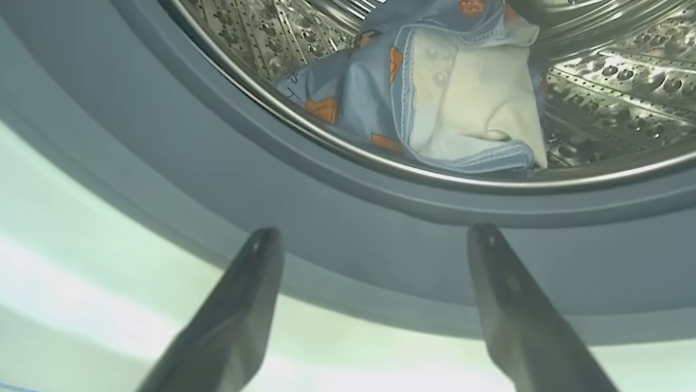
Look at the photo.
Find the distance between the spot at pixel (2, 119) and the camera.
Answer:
approx. 109 mm
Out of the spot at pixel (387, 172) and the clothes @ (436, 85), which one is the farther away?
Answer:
the clothes @ (436, 85)
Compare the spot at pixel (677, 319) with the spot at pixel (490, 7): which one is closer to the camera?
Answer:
the spot at pixel (677, 319)
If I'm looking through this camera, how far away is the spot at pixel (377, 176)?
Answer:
approx. 209 mm
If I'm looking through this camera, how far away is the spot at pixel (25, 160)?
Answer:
approx. 119 mm
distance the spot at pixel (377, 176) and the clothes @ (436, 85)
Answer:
approx. 95 mm
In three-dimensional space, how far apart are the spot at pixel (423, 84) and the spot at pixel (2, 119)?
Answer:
approx. 212 mm
